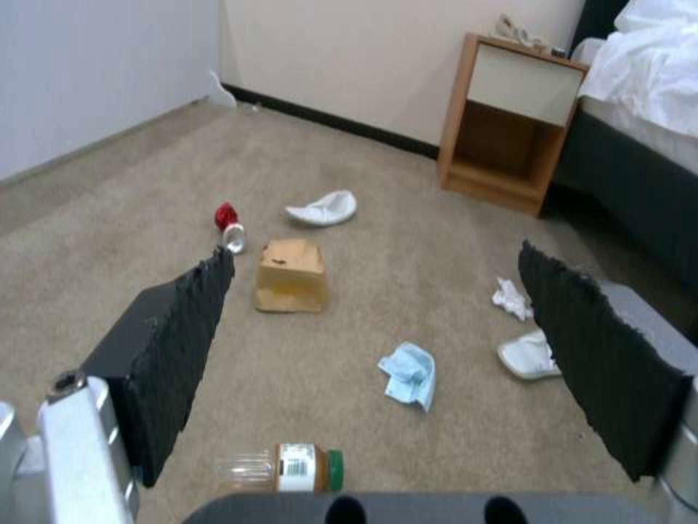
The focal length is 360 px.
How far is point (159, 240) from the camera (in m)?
0.825
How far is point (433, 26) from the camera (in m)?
1.517
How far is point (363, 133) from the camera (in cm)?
171.5
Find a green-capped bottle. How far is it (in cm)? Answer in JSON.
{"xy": [291, 468], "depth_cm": 45.3}
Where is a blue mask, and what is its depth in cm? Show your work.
Location: (409, 372)
Opposite edges: (378, 363), (435, 383)
Apparent size = √((435 - 378)² + (383 - 363)²) = 60 px
True size ≈ 11.0 cm
Depth = focal length · true size / apparent size = 360 · 11.0 / 60 = 66.0 cm
